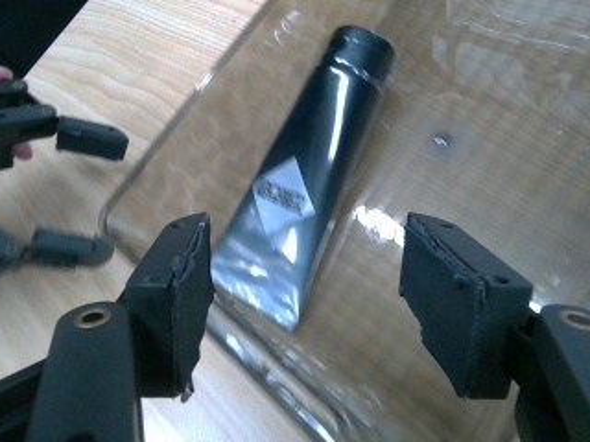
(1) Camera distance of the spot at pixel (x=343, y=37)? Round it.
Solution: Depth: 19 centimeters.
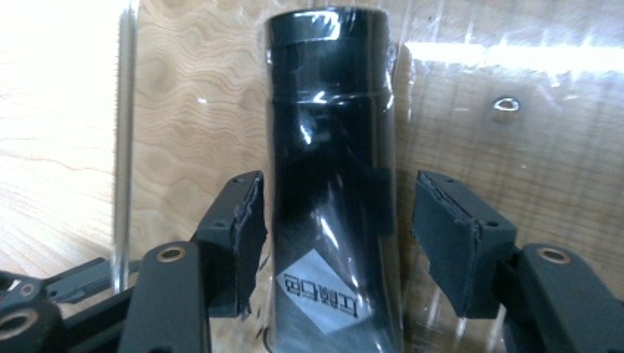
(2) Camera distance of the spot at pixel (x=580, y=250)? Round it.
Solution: Depth: 10 centimeters.
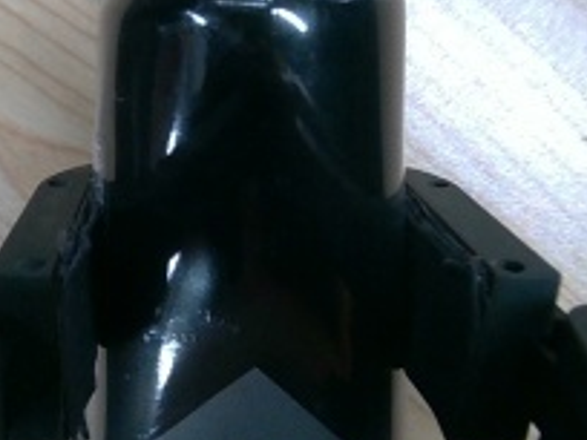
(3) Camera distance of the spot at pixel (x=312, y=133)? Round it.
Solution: Depth: 7 centimeters.
